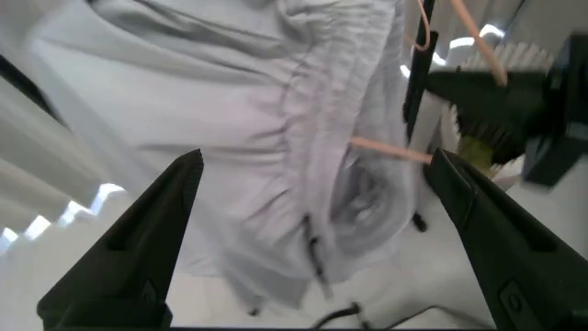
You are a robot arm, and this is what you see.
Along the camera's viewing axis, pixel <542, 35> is 1.33 m out.
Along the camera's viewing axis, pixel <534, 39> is 1.36 m out.
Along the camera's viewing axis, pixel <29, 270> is 1.37 m out.
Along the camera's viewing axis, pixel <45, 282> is 1.32 m out.
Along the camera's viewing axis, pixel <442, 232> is 1.15 m out.
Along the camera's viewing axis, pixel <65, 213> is 1.46 m out.
